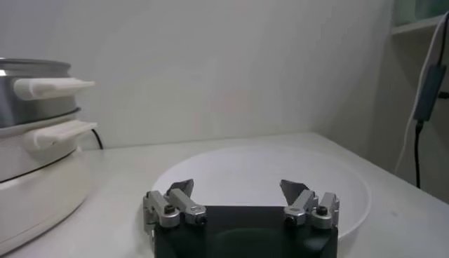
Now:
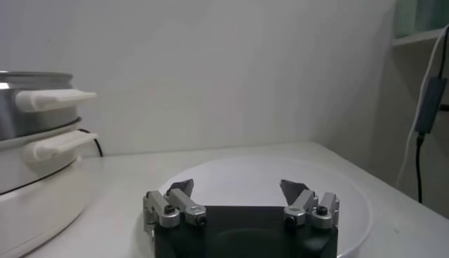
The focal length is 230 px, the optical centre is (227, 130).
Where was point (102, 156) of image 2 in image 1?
[101, 149]
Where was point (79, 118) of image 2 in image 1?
[78, 108]
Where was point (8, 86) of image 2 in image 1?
[5, 73]
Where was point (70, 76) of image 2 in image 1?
[68, 66]
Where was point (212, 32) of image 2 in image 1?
[211, 22]
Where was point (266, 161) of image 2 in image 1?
[265, 150]
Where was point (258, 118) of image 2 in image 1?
[257, 109]
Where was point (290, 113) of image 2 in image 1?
[289, 103]
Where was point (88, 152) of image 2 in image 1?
[87, 144]
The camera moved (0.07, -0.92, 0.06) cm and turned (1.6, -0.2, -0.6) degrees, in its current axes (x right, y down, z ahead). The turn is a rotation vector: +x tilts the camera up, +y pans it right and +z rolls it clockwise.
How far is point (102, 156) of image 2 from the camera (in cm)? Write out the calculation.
In image 1: (101, 149)
Lens distortion: small
Corrected for the turn = (101, 149) rotated by (-1.6, 0.2, 0.6) degrees = (101, 154)
Disparity in y = 154 − 156 = -2 px, too small to triangulate
Depth ≈ 67.7 cm
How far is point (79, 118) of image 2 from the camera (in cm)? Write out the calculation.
In image 1: (78, 108)
Lens distortion: small
Corrected for the turn = (78, 108) rotated by (-1.6, 0.2, 0.6) degrees = (80, 113)
Disparity in y = 113 − 118 = -5 px, too small to triangulate
Depth ≈ 36.5 cm
